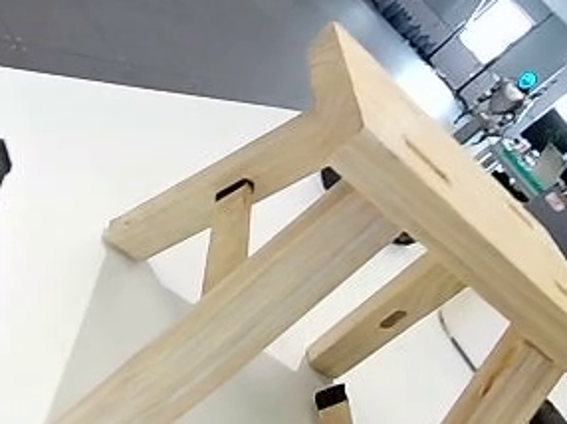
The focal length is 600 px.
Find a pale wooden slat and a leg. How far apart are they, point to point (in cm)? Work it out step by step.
Pale wooden slat: pixel (425, 286), depth ≈ 43.0 cm
Leg: pixel (340, 234), depth ≈ 24.0 cm
Offset across the image ≈ 9.4 cm
Depth offset = 43.0 − 24.0 = 19.0 cm
Total distance = √(offset across the image² + depth offset²) = √(9.4² + 19.0²) = 21.2 cm
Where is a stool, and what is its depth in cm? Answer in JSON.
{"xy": [411, 181], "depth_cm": 23.1}
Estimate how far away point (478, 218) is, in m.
0.257
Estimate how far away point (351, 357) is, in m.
0.470
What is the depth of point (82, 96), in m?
0.439
